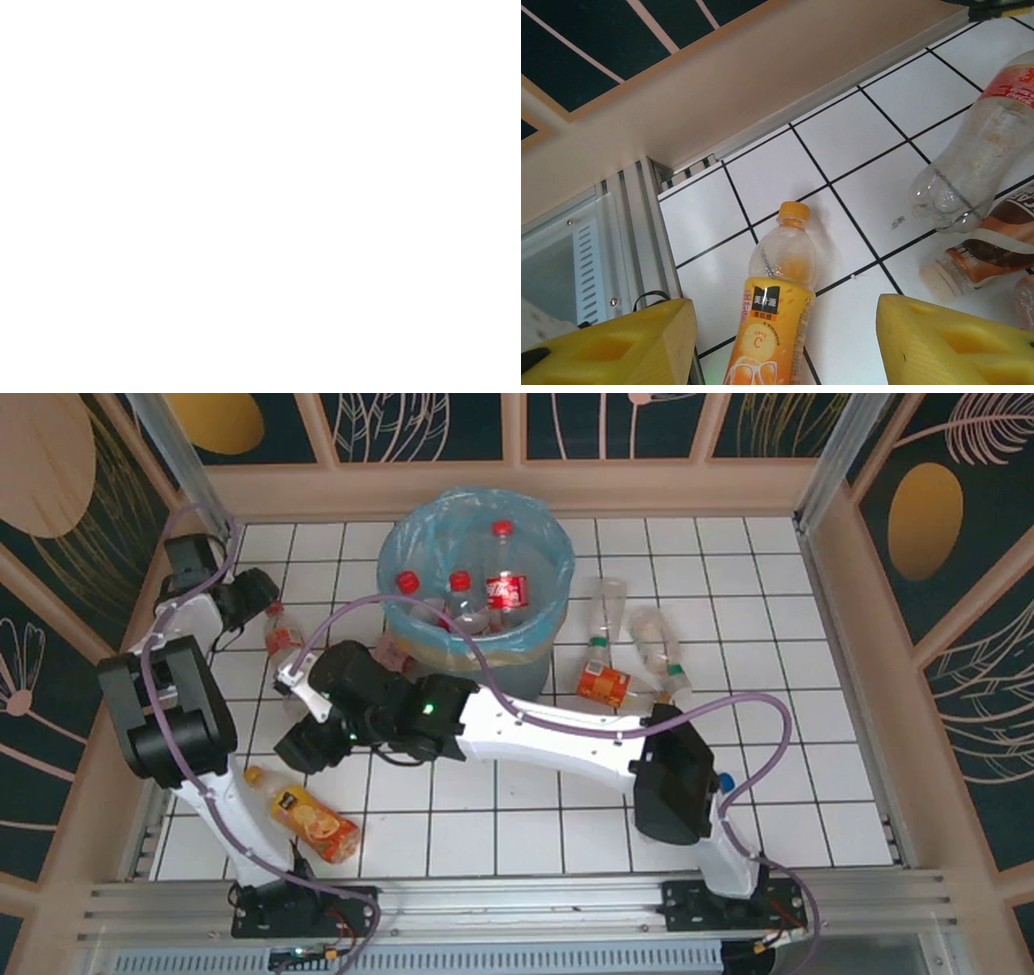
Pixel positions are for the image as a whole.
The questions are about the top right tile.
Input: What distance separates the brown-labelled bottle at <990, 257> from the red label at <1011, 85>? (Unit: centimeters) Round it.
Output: Roughly 16 cm.
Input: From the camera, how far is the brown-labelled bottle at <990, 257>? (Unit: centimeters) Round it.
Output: Roughly 24 cm.
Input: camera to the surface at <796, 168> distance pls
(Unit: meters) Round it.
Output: Roughly 0.38 m.
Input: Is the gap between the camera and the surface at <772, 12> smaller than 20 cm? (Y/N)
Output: N.
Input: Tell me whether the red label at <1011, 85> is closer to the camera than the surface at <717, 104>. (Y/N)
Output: Y.
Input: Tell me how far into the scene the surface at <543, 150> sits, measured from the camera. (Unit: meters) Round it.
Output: Roughly 0.39 m.
